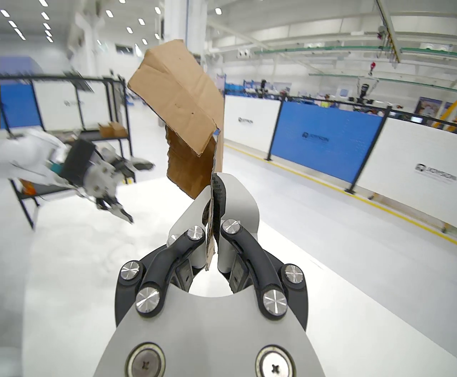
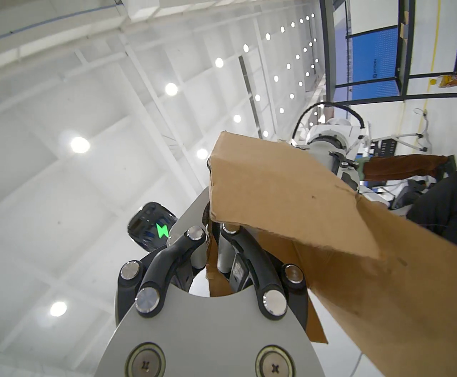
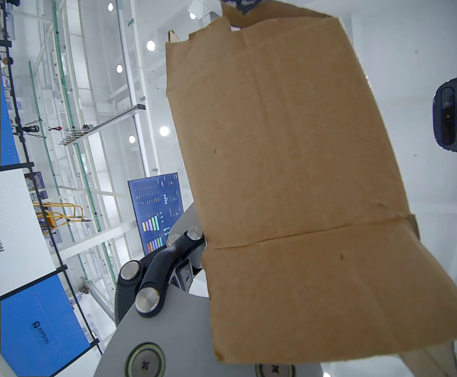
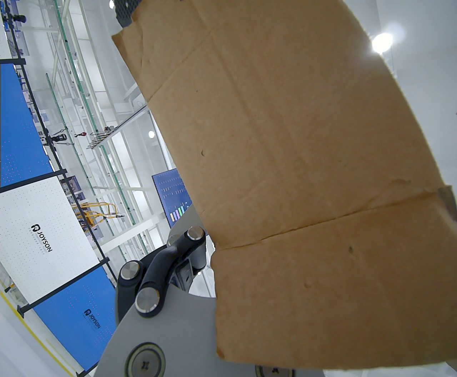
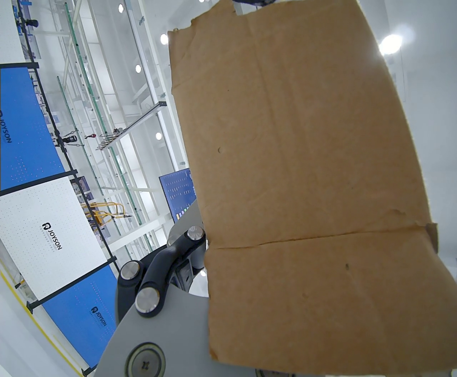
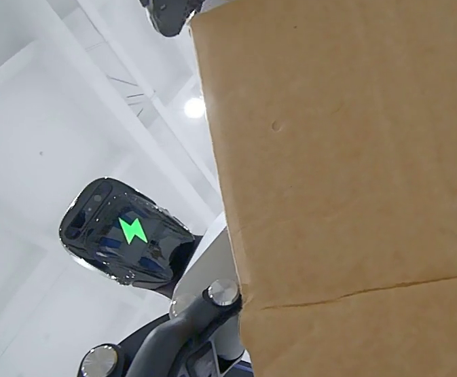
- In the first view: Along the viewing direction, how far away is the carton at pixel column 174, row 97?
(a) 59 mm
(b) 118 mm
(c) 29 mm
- (b) 118 mm
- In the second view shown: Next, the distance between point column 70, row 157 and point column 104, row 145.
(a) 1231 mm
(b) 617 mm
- (b) 617 mm
